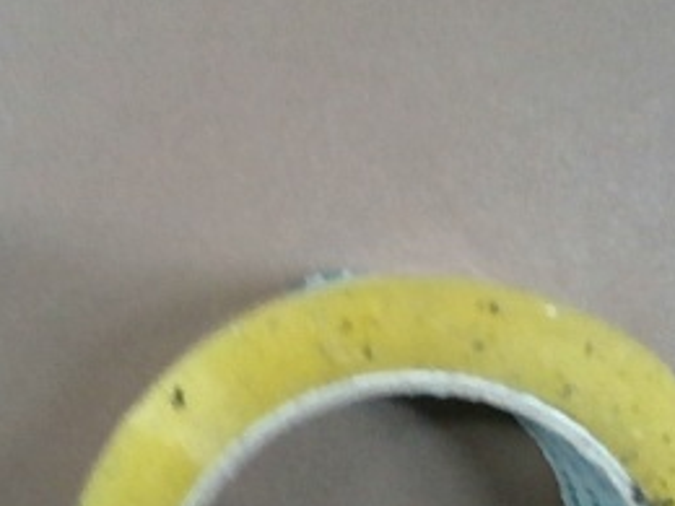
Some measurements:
Operator: is pixel (554, 361) behind pixel (27, 460) depth-wise
Robot: no
Operator: Camera-wise, pixel (84, 208) or pixel (523, 411), which is closer? Reply in plain English.
Robot: Going with pixel (523, 411).
Operator: Estimate the distance from the camera to pixel (572, 141). Measure in centimetres. Reply in plain English.
Robot: Maybe 20.3 centimeters.
Operator: Depth to pixel (237, 214), please. Measure in centimetres. Reply in plain English.
Robot: Looks like 19.7 centimeters.
